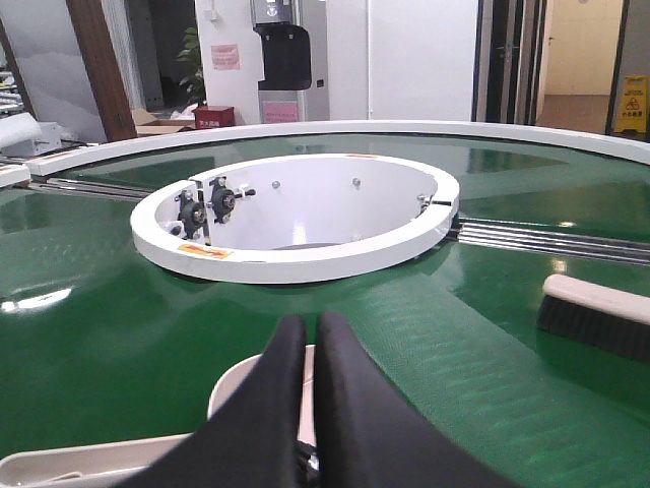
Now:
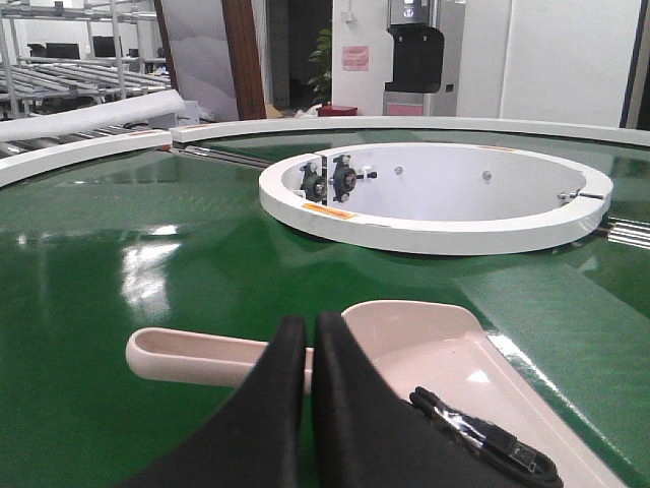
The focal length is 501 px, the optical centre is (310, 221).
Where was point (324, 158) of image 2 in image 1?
[199, 183]
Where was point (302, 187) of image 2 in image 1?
[179, 217]
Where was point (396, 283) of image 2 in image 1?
[276, 319]
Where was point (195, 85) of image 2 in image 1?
[51, 104]
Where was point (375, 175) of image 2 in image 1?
[253, 192]
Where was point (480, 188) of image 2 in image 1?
[353, 194]
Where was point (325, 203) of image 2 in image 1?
[206, 229]
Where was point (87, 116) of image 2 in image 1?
out of view
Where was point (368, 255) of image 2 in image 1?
[248, 291]
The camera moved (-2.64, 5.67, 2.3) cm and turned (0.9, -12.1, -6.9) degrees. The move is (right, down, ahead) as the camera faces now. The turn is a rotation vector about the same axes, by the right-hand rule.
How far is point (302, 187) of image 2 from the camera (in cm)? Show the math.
Match in image 1: (179, 217)
Lens distortion: small
Corrected for the turn = (179, 217) rotated by (-0.9, 12.1, 6.9) degrees = (288, 216)
Parallax in y = 216 - 187 = 29 px
Pixels from centre = 216 - 221 = -5 px
Depth = (focal length × move down - pixels from centre × move ahead) / parallax = (501 × 5.67 - (-5) × 2.3) / 29 = (2840.67 - (-11.5)) / 29 = 2852.17 / 29 = 98.4 cm
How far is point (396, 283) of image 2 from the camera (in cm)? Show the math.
Match in image 1: (276, 319)
Lens distortion: small
Corrected for the turn = (276, 319) rotated by (-0.9, 12.1, 6.9) degrees = (370, 329)
Parallax in y = 329 - 283 = 46 px
Pixels from centre = 329 - 221 = 108 px
Depth = (focal length × move down - pixels from centre × move ahead) / parallax = (501 × 5.67 - 108 × 2.3) / 46 = (2840.67 - 248.4) / 46 = 2592.27 / 46 = 56.4 cm
